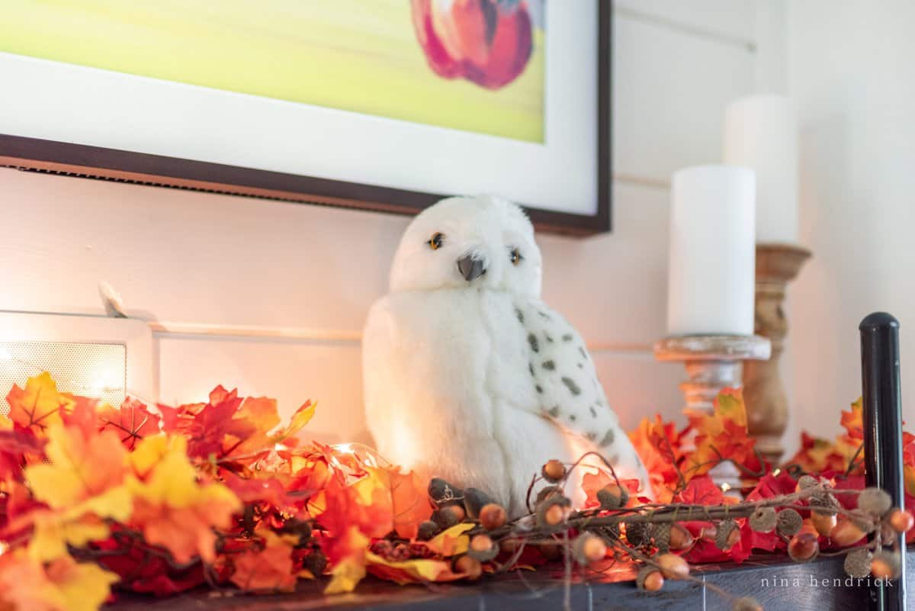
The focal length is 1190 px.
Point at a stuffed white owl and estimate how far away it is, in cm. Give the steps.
Position in the image: (480, 358)
Edge pixels: (417, 216), (524, 509)
Size in pixels = sqrt((524 - 417)**2 + (509 - 216)**2) = 312 px
Actual size ~ 24.7 cm
Distance from the camera = focal length * actual size / size in pixels = 1190 * 24.7 / 312 = 94.2 cm
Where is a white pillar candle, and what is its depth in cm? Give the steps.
Position in the image: (711, 252)
Edge pixels: (709, 334), (714, 165)
Size in pixels = sqrt((714 - 709)**2 + (334 - 165)**2) = 169 px
Actual size ~ 16.3 cm
Distance from the camera = focal length * actual size / size in pixels = 1190 * 16.3 / 169 = 114.8 cm
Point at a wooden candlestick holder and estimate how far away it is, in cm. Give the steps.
Position in the image: (777, 331)
Edge pixels: (764, 458), (777, 243)
Size in pixels = sqrt((777 - 764)**2 + (458 - 243)**2) = 215 px
Actual size ~ 22.5 cm
Distance from the camera = focal length * actual size / size in pixels = 1190 * 22.5 / 215 = 124.5 cm
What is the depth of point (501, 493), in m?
0.90
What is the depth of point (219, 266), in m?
1.05
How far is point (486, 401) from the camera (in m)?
0.91
